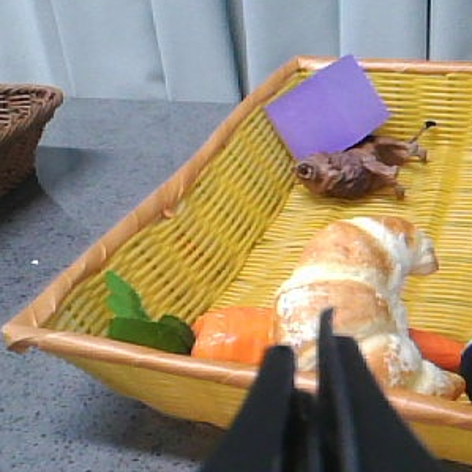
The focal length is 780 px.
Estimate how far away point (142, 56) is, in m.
0.824
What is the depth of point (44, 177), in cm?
66.8
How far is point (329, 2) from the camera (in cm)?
75.9
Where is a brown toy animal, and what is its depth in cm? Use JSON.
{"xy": [351, 174], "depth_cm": 54.1}
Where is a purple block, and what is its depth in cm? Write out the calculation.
Pixel: (337, 108)
Edge pixels: (283, 141), (372, 84)
Size in pixels = √((372 - 283)² + (141 - 84)²) = 106 px
Real size ≈ 8.0 cm
Depth = focal length × real size / size in pixels = 780 × 8.0 / 106 = 58.9 cm
